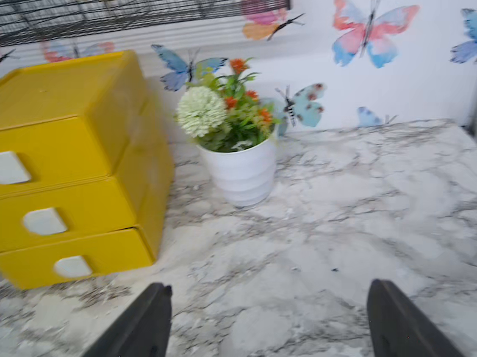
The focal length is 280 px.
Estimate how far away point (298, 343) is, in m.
0.300
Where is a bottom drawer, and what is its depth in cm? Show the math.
Position in the image: (117, 251)
Edges: (1, 273), (146, 246)
Apparent size = √((146 - 1)² + (273 - 246)²) = 147 px
Real size ≈ 18.2 cm
Distance from the camera = focal length · real size / apparent size = 280 · 18.2 / 147 = 34.7 cm
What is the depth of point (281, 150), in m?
0.578
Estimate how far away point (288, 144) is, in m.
0.589
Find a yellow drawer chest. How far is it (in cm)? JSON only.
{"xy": [44, 163], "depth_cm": 29.9}
